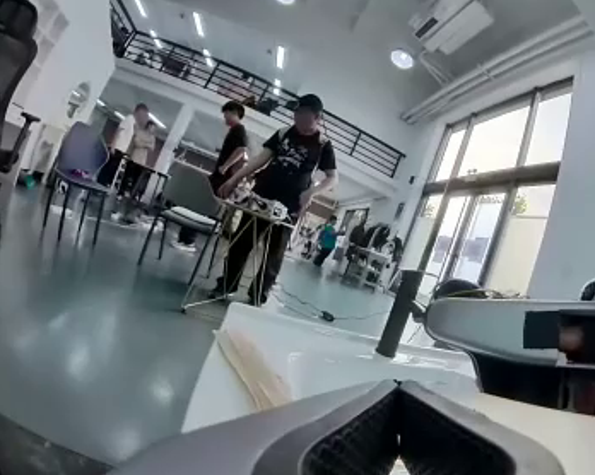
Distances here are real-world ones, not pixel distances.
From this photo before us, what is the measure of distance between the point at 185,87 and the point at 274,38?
2490 millimetres

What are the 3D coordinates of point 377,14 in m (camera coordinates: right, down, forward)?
(1.339, -5.080, 4.746)

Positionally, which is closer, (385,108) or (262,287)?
(262,287)

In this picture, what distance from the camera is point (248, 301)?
192.8cm

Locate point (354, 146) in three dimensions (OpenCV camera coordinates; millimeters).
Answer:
(1305, -2275, 6185)

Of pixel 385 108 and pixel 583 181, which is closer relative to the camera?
pixel 583 181

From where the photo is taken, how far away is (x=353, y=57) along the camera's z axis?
235.03 inches

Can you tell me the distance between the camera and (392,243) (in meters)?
5.026

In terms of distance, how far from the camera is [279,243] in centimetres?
178.6

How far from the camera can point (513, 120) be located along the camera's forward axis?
325.7cm

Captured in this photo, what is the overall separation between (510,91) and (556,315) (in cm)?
550.0

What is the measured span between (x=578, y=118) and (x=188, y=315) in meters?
4.318

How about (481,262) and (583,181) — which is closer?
(583,181)

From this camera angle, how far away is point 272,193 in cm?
179.0

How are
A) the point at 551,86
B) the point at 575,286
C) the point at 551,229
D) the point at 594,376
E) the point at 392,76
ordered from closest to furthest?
the point at 594,376 → the point at 575,286 → the point at 551,229 → the point at 551,86 → the point at 392,76

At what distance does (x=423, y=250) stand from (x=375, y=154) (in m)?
3.027

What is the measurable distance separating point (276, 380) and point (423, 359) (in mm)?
359

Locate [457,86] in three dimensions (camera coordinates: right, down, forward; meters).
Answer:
(3.010, -3.256, 4.253)

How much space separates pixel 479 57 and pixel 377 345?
241.17 inches

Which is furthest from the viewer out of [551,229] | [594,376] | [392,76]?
[392,76]

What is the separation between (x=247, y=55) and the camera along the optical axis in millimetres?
7031

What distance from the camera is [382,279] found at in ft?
17.535

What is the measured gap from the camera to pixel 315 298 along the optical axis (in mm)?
2848
